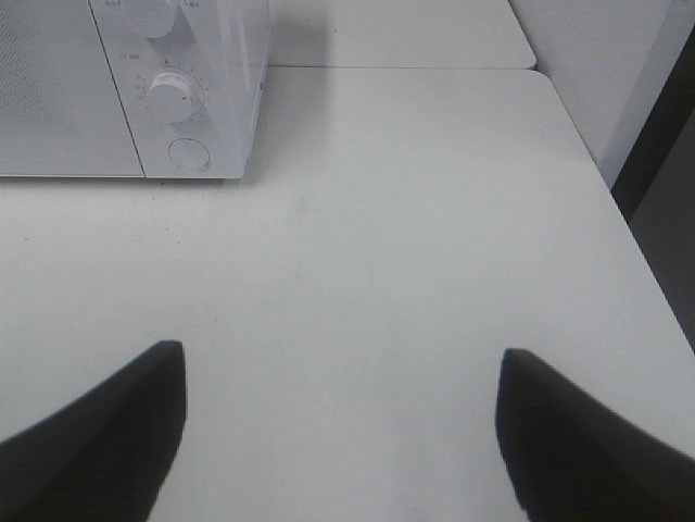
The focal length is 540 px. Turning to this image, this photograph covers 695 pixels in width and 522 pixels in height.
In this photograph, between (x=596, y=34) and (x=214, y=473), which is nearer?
(x=214, y=473)

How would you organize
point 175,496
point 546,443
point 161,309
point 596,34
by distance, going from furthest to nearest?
1. point 596,34
2. point 161,309
3. point 175,496
4. point 546,443

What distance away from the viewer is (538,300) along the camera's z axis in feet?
1.425

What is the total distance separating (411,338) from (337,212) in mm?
149

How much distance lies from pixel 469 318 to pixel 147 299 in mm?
254

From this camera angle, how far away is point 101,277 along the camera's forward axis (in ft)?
1.467

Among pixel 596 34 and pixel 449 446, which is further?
pixel 596 34

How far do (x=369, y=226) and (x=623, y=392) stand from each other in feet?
0.770

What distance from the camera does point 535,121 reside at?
1.979 ft

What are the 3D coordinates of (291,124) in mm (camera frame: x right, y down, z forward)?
(-62, -128, 597)

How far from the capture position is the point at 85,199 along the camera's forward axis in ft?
1.675

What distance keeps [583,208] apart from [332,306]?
25.9 cm

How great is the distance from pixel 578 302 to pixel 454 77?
342mm

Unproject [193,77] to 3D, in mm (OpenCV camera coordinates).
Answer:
(-123, -130, 435)

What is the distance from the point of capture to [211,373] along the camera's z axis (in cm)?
38.8

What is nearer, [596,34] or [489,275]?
[489,275]

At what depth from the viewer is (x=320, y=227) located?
0.488 meters

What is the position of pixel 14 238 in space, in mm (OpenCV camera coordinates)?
(-290, -2, 476)

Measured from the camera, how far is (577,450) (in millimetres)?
86

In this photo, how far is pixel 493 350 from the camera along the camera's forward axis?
0.402 m

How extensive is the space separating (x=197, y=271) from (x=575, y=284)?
31.1 centimetres

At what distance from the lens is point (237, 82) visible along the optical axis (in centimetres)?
46.6

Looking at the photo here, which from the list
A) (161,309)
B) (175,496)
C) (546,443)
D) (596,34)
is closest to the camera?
(546,443)
